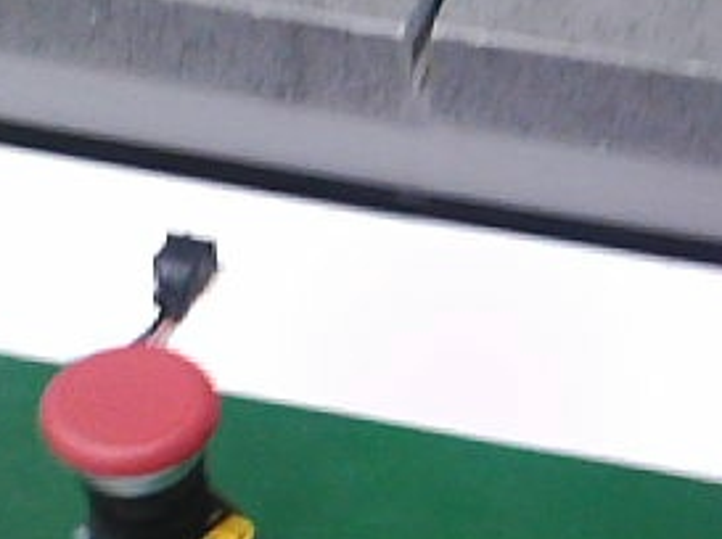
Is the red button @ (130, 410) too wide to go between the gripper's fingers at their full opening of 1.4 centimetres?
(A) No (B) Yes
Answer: (B) Yes
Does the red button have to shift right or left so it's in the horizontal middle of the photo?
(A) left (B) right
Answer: (B) right
